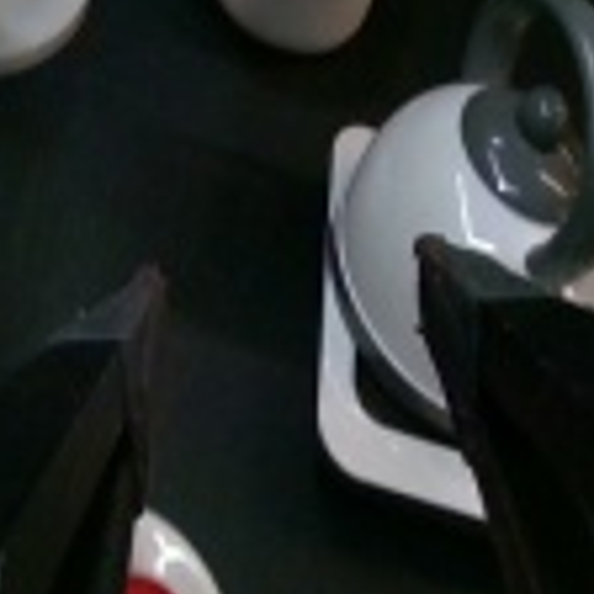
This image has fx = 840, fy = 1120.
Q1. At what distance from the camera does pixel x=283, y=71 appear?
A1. 47.0 cm

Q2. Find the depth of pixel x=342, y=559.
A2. 34.7 cm

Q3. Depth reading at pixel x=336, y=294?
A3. 36.6 cm

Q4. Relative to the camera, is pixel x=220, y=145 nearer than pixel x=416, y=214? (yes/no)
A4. No

